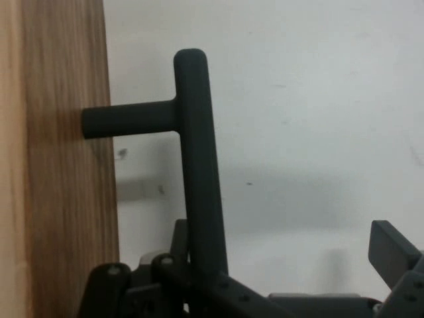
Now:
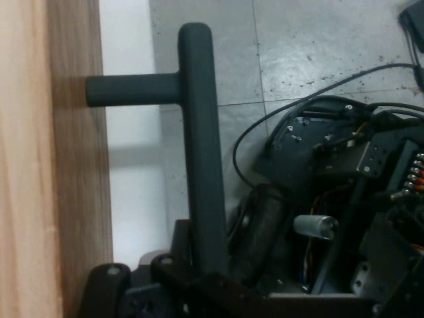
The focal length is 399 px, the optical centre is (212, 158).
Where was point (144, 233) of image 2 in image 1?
out of view
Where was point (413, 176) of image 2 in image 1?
out of view
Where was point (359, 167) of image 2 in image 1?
out of view
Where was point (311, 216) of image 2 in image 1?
out of view
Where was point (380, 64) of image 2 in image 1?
out of view
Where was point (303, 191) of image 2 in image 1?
out of view
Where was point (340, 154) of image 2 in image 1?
out of view
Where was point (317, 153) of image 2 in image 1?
out of view
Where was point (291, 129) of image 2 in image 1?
out of view
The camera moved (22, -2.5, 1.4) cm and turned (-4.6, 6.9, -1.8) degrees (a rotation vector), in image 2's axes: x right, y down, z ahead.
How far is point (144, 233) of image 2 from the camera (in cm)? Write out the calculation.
In image 1: out of view, so can't triangulate
Depth by eye ~ 24.5 cm
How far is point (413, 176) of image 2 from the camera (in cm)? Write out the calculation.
In image 1: out of view, so can't triangulate
Depth by eye ~ 52.3 cm
